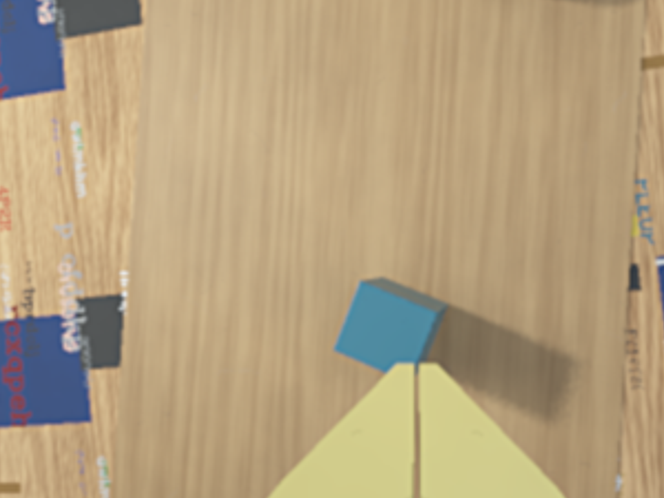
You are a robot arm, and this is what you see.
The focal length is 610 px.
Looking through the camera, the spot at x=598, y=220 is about 252 mm away.
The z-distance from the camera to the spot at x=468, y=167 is 267 mm.
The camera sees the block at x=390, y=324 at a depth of 230 mm.
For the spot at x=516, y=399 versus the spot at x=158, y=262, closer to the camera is the spot at x=516, y=399.
